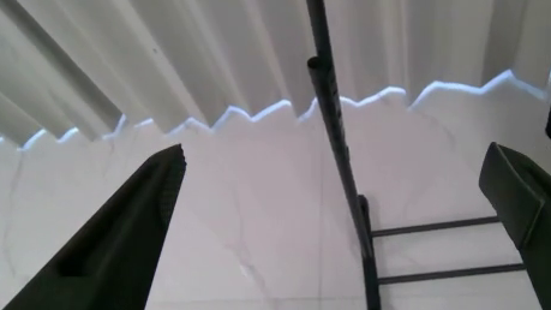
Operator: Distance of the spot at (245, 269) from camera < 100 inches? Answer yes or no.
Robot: yes
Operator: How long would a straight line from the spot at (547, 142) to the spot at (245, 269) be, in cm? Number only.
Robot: 101.0
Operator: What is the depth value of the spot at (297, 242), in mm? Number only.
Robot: 1183
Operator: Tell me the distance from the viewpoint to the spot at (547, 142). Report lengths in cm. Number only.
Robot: 114.6
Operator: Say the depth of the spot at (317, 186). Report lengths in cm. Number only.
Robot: 127.7
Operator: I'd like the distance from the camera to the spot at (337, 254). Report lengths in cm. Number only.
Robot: 112.8
